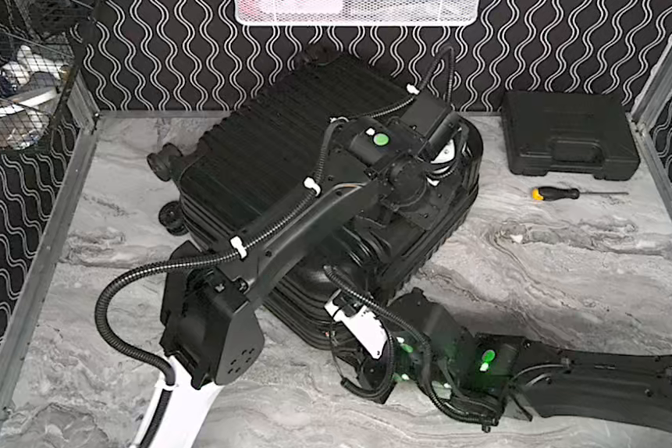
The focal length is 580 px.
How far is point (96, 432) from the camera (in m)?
0.83
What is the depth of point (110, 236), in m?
1.03
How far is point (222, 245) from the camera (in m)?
0.54
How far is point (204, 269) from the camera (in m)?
0.57
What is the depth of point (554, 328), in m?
0.93
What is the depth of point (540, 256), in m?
1.02
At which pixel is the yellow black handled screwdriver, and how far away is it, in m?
(541, 193), 1.077 m
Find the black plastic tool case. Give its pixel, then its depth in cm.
(581, 133), 112.6 cm
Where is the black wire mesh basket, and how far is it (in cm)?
(1, 73), 85.5 cm
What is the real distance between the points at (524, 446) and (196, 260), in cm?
58.0
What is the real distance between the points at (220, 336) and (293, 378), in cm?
40.9
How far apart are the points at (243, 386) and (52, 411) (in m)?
0.28
